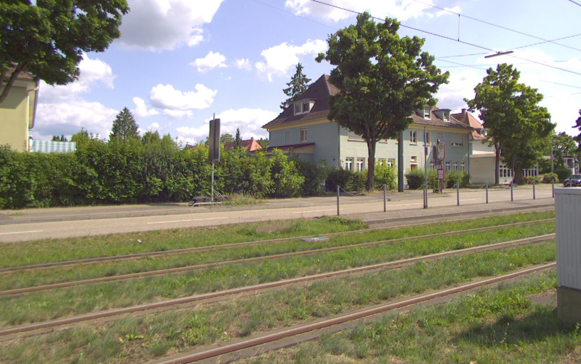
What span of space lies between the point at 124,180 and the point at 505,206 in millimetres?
16598

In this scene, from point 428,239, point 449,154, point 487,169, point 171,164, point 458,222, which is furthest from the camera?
point 487,169

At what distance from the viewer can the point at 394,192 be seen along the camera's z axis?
84.4ft

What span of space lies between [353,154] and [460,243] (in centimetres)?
2882

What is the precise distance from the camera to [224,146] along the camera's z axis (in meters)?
23.0

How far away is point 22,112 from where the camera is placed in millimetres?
20909

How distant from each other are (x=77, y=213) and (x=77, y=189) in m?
5.27

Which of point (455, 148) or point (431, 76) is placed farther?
point (455, 148)

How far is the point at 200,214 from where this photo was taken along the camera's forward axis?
12859 millimetres

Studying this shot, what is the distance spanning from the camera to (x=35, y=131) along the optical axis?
21.9m

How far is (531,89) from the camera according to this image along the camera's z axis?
1685 inches

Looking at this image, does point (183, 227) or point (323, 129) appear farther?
point (323, 129)

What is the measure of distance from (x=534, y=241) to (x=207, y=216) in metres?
8.28

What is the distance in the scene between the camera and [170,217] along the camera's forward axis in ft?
39.3

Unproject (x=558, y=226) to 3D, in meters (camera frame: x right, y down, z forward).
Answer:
(2.42, 0.38, 3.89)

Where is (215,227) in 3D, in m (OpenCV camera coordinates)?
(-1.83, 1.06, 9.68)

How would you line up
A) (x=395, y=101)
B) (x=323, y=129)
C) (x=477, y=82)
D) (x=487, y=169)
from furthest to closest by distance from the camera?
(x=487, y=169), (x=477, y=82), (x=323, y=129), (x=395, y=101)

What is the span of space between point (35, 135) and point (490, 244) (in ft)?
76.6

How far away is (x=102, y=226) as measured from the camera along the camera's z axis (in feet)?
29.0

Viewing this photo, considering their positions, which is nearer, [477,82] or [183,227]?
[183,227]

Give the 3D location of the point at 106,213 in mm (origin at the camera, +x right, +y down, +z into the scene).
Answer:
(-6183, 1033, 13139)

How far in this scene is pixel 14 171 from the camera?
53.7 ft

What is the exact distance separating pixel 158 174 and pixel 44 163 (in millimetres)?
5148
